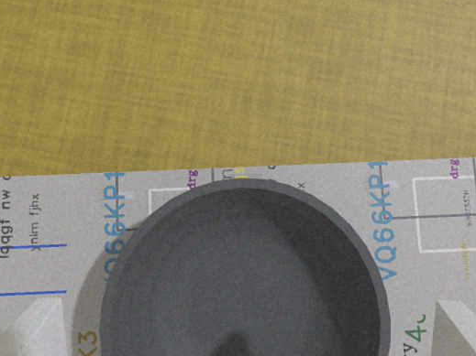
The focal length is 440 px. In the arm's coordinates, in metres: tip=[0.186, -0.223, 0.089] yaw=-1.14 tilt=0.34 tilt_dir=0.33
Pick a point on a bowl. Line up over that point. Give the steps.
Bowl: pixel (245, 279)
Going straight down, the gripper lands at: (240, 286)
Offset right in the image ≈ 0.001 m
Offset up in the image ≈ 0.002 m
Image right, in the arm's axes = (cos(yaw), sin(yaw)) = (cos(-1.14), sin(-1.14)) = (0.418, -0.909)
Image up, in the arm's axes = (-sin(yaw), cos(yaw)) = (0.909, 0.418)
Move = offset right * image right + offset up * image up = 0.001 * (0.418, -0.909) + 0.002 * (0.909, 0.418) = (0.002, 0.000) m
New position = tip + move = (0.186, -0.223) + (0.002, 0.000) = (0.188, -0.223) m
Length of the move = sqrt(0.002^2 + 0.000^2) = 0.002 m
Lined up before the move (within 0.02 m)? 0.002 < 0.02, so yes
